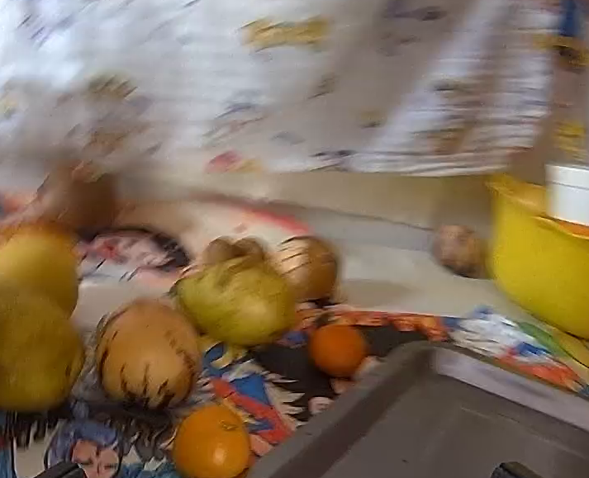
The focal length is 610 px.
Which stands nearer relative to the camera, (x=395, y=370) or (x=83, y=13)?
(x=395, y=370)

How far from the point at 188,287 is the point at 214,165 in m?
0.170

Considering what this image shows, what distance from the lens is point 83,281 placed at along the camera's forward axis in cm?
39.1

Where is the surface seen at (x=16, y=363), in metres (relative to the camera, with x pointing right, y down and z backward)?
(-0.117, 0.050, -0.238)

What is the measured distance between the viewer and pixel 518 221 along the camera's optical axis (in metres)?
0.522

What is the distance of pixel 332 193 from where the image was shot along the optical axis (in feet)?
1.888

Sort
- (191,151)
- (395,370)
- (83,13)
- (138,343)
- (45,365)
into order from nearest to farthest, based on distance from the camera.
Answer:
(45,365)
(138,343)
(395,370)
(83,13)
(191,151)

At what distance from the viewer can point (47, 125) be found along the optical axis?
42.8cm

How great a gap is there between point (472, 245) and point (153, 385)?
16.06 inches

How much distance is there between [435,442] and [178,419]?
0.137 m

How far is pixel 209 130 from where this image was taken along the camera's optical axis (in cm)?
47.6

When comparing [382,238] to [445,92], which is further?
[382,238]

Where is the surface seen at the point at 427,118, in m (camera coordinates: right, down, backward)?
(0.121, -0.112, -0.551)

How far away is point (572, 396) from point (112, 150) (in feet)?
1.232

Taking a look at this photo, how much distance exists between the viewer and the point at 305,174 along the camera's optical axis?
1.819 ft

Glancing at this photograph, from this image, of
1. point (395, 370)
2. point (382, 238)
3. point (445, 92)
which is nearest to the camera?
point (395, 370)

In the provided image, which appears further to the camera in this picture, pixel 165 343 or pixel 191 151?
pixel 191 151

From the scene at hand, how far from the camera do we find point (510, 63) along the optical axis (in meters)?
0.558

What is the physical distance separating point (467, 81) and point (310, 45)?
6.54 inches

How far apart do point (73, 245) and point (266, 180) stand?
17.9 cm

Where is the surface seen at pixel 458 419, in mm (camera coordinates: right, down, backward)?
(96, 103, -339)

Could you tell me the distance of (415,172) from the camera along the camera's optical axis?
0.570 meters

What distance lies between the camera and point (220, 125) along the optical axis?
1.563 feet
